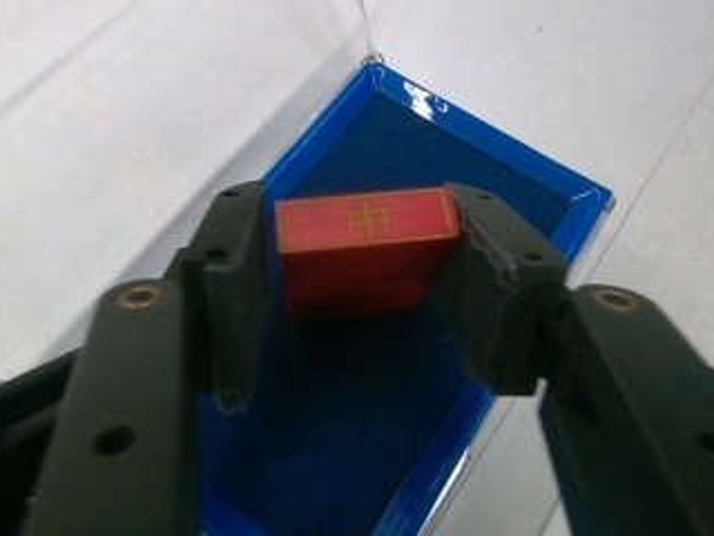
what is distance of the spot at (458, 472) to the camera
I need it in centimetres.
11
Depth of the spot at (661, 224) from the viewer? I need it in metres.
0.16
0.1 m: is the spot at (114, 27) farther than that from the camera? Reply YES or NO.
YES
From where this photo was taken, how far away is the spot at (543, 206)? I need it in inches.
6
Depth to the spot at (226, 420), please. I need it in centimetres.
11
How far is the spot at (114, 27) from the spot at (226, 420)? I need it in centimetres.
15
